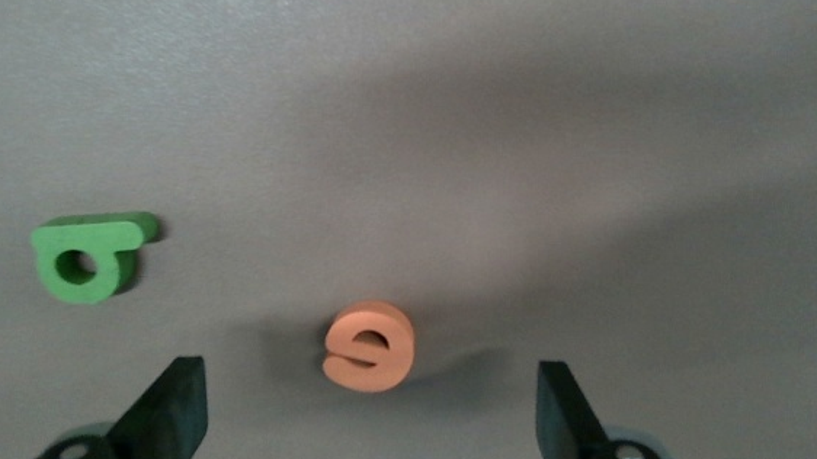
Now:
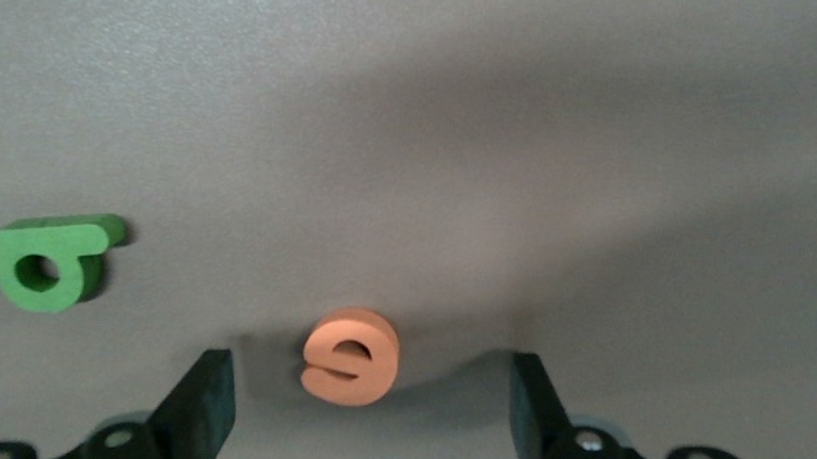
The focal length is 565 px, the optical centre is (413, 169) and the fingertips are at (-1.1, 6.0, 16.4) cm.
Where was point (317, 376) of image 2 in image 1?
[338, 365]
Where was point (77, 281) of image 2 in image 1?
[113, 274]
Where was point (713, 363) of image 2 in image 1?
[711, 348]
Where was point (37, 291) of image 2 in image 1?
[75, 284]
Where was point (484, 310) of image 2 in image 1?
[495, 301]
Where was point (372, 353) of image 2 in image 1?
[389, 342]
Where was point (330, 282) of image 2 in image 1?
[350, 276]
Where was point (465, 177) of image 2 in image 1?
[477, 178]
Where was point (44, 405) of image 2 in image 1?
[77, 392]
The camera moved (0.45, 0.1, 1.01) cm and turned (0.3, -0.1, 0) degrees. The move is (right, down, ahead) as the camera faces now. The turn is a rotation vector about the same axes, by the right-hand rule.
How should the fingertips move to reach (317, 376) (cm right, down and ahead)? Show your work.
In image 1: (338, 365)
Lens distortion: small
Corrected for the turn = (338, 365) rotated by (-0.3, 0.1, 0) degrees = (339, 368)
Parallax in x = 339 − 317 = 22 px
Pixels from centre = 339 − 413 = -74 px
Depth = (focal length × move right − pixels from centre × move ahead) ÷ parallax = (565 × 0.45 − (-74) × 1.01) ÷ 22 = (254.25 − (-74.74)) ÷ 22 = 328.99 ÷ 22 = 15.0 cm
Right of the camera = (x − centre x) × depth ÷ focal length = (317 − 413) × 15.0 ÷ 565 = -2.5 cm
Down from the camera = (y − centre y) × depth ÷ focal length = (376 − 169) × 15.0 ÷ 565 = 5.5 cm
From the fingertips = (right, down, depth) − fingertips = (-2.5, 5.5, 15.0) − (-1.1, 6.0, 16.4) = (-1.4, -0.5, -1.4) cm
If I closed now, would that point be between the fingertips? yes
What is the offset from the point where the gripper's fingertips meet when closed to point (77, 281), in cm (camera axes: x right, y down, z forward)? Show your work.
In image 1: (113, 274)
Lens distortion: small
Corrected for the turn = (113, 274) rotated by (-0.3, 0.1, 0) degrees = (114, 277)
Parallax in x = 114 − 77 = 37 px
Pixels from centre = 114 − 413 = -299 px
Depth = (focal length × move right − pixels from centre × move ahead) ÷ parallax = (565 × 0.45 − (-299) × 1.01) ÷ 37 = (254.25 − (-301.99)) ÷ 37 = 556.24 ÷ 37 = 15.0 cm
Right of the camera = (x − centre x) × depth ÷ focal length = (77 − 413) × 15.0 ÷ 565 = -8.9 cm
Down from the camera = (y − centre y) × depth ÷ focal length = (281 − 169) × 15.0 ÷ 565 = 3.0 cm
From the fingertips = (right, down, depth) − fingertips = (-8.9, 3.0, 15.0) − (-1.1, 6.0, 16.4) = (-7.8, -3.0, -1.4) cm
If I closed now, would that point be between the fingertips? no
